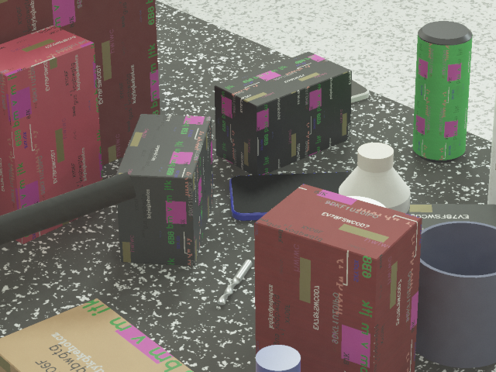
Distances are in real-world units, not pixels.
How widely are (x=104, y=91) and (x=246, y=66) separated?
28.3 cm

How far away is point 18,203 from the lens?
1389 mm

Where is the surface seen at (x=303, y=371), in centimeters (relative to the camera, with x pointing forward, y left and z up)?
(115.0, -4.1, -13.9)

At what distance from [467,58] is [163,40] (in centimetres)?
45.4

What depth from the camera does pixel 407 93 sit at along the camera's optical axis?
3.527 m

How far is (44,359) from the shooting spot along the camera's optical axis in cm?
113.7

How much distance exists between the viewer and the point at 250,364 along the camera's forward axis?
1.240 metres

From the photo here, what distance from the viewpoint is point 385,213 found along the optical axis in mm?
1123

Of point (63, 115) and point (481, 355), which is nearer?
point (481, 355)

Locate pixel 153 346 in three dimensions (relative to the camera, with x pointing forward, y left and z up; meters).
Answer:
(1.151, 0.071, -0.120)

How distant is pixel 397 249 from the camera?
1.094m

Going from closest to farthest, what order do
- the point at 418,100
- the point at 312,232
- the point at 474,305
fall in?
the point at 312,232 < the point at 474,305 < the point at 418,100

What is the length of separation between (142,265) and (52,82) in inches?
7.15

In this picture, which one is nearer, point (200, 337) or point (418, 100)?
point (200, 337)

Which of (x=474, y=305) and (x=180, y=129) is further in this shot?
(x=180, y=129)

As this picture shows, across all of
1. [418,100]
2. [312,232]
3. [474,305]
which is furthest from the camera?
[418,100]

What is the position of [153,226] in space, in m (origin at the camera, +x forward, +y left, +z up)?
(1.358, 0.084, -0.036)

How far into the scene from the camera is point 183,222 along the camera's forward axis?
1352 millimetres

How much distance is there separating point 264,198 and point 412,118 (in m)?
0.242

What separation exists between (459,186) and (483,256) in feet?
0.755

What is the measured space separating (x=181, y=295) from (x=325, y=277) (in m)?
0.259

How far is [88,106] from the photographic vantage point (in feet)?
4.627

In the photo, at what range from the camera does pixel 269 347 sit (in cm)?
103.7
